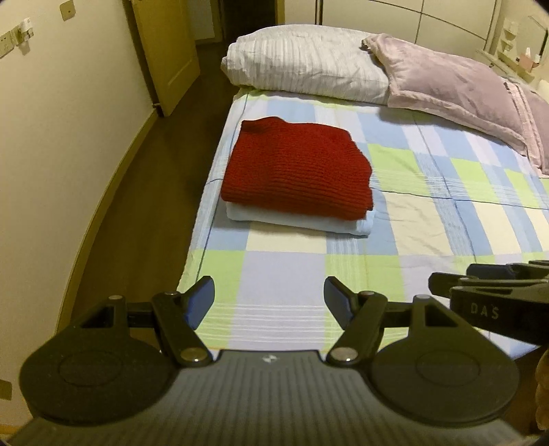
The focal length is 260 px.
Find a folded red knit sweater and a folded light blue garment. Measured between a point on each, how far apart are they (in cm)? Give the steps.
Folded red knit sweater: pixel (299, 172), depth ~ 43.4 cm
Folded light blue garment: pixel (309, 223), depth ~ 44.7 cm
Offset in the image plane ~ 9.0 cm
Depth offset = 44.7 - 43.4 = 1.3 cm
Straight-line distance = sqrt(offset in the image plane**2 + depth offset**2) = sqrt(9.0**2 + 1.3**2) = 9.1 cm
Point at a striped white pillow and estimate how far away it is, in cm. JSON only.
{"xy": [309, 58], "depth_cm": 69.5}
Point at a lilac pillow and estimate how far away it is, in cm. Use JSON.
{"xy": [453, 86], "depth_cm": 63.6}
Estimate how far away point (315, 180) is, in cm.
42.7
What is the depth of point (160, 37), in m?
1.397
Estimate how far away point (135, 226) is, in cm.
122.2
